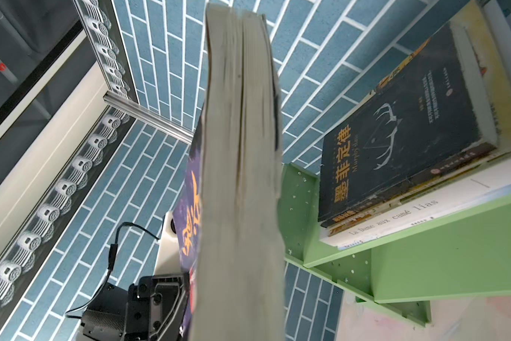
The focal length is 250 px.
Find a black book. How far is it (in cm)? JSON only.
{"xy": [419, 128], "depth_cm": 24.5}
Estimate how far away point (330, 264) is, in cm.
48.4
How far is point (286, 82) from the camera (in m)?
0.512
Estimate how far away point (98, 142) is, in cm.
80.6
